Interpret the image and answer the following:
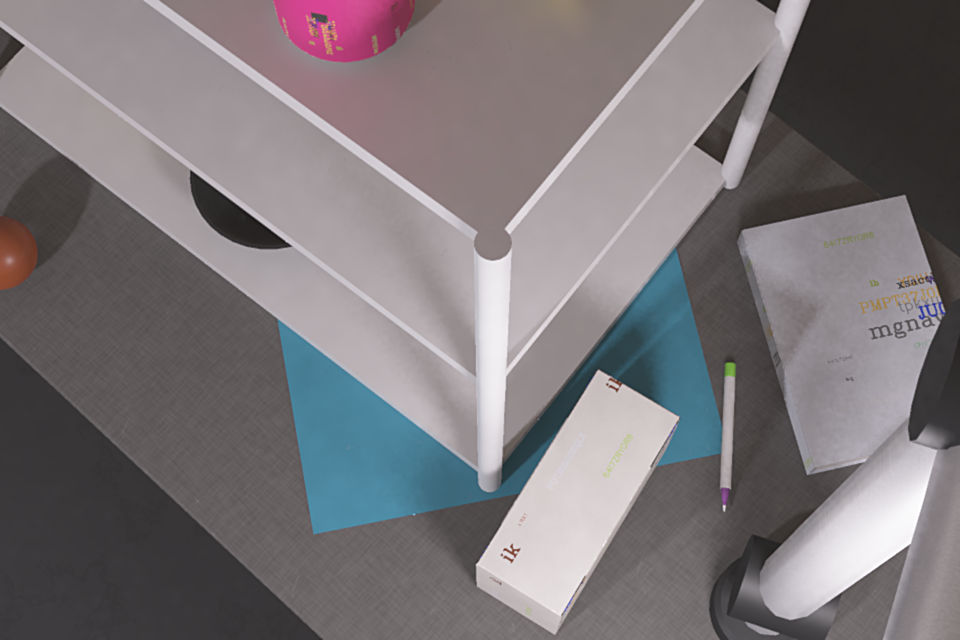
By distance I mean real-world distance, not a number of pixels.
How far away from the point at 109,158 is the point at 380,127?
1.882ft

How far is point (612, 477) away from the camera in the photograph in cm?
106.4

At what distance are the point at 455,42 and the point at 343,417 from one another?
50.2cm

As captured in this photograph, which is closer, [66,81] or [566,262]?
[566,262]

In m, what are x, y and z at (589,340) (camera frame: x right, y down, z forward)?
(0.084, 0.016, 1.184)

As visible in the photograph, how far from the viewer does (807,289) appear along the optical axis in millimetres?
1187

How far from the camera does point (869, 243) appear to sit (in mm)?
1198

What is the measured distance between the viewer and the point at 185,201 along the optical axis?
48.09 inches

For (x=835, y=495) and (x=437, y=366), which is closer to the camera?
(x=835, y=495)

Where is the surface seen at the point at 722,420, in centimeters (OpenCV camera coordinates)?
(18.4, 7.6, 118.0)

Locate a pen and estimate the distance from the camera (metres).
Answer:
[727, 431], 1.169 metres

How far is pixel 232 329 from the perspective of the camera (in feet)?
3.95

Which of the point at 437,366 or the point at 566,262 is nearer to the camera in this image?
the point at 566,262

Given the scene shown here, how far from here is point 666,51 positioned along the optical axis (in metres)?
1.00

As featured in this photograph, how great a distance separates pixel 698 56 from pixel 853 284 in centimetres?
28.0

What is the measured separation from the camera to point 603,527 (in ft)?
3.46

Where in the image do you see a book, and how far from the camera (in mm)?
(844, 323), 1178 mm

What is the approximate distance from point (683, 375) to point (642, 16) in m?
0.50

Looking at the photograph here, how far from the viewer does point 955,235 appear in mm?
1945
